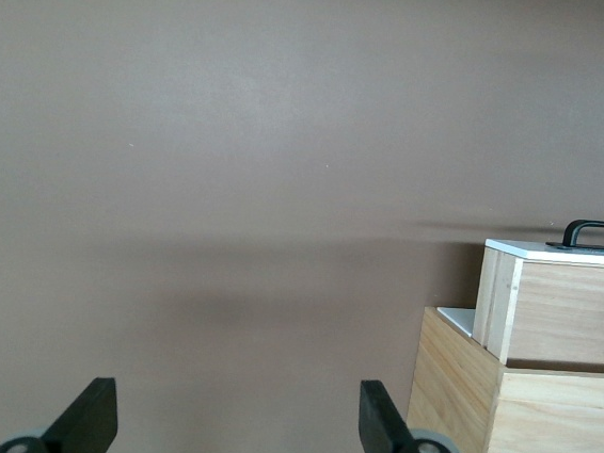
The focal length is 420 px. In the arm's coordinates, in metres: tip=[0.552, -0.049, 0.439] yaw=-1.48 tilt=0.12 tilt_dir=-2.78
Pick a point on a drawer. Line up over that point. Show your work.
Drawer: at (551, 304)
Where the gripper would land: (248, 212)
Offset right in the picture: about 0.339 m
Offset up in the picture: about -0.084 m
Picture right, in the arm's axes = (cos(yaw), sin(yaw)) = (cos(-1.48), sin(-1.48)) = (0.091, -0.996)
Picture up, in the arm's axes = (-sin(yaw), cos(yaw)) = (0.996, 0.091)
Move = offset right * picture right + offset up * picture up = 0.339 * (0.091, -0.996) + (-0.084) * (0.996, 0.091) = (-0.053, -0.345) m
Target = tip + move = (0.552, -0.049) + (-0.053, -0.345) = (0.499, -0.394) m
Distance to move = sqrt((-0.053)^2 + (-0.345)^2) = 0.349 m
Lined up to begin with (within 0.02 m)? 0.349 >= 0.02, so no
